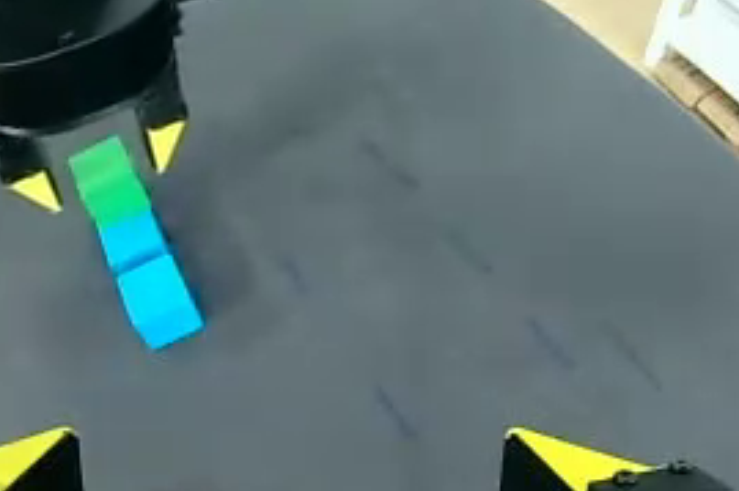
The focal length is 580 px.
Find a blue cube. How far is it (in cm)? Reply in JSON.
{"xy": [157, 297], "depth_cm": 26.5}
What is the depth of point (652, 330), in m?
0.263
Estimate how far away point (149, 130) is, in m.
0.269
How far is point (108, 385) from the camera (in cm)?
27.2
